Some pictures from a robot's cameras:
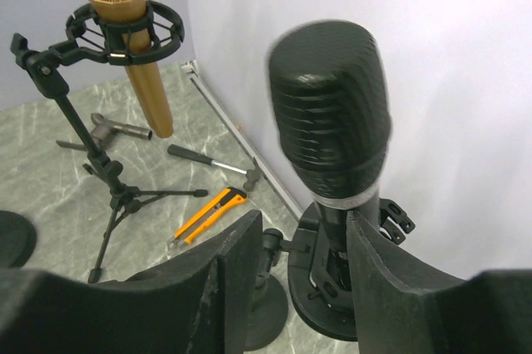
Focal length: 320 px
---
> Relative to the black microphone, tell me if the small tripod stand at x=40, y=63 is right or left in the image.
left
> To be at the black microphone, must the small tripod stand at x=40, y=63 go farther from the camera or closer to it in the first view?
closer
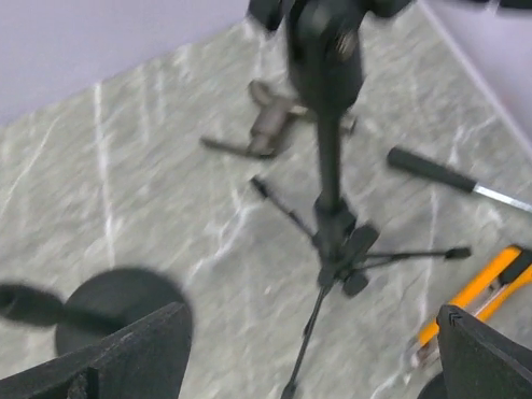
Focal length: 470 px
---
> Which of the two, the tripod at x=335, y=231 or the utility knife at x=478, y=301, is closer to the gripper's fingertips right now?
tripod
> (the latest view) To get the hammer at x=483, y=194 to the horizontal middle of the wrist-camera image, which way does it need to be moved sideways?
left
